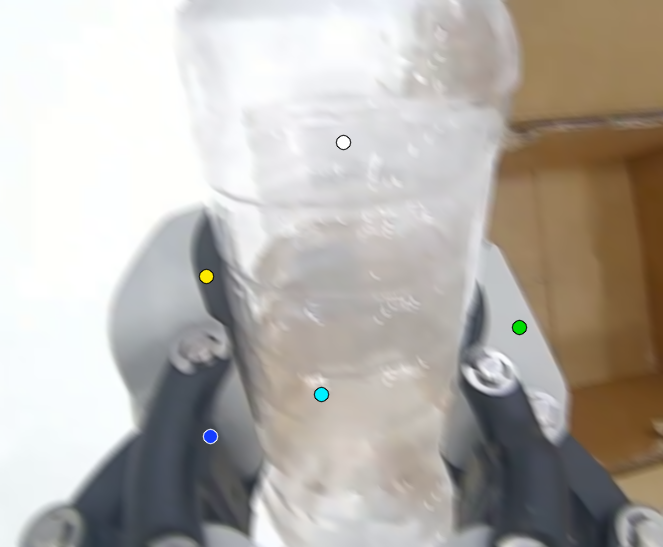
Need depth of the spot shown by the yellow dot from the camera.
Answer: Approx. 0.102 m.
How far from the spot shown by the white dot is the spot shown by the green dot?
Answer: Approx. 0.058 m.
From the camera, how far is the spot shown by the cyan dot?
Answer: Approx. 0.095 m.
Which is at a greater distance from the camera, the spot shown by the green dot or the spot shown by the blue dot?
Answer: The spot shown by the green dot.
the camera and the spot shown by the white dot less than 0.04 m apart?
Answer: No.
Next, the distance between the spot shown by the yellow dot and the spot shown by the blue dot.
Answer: Approx. 0.034 m.
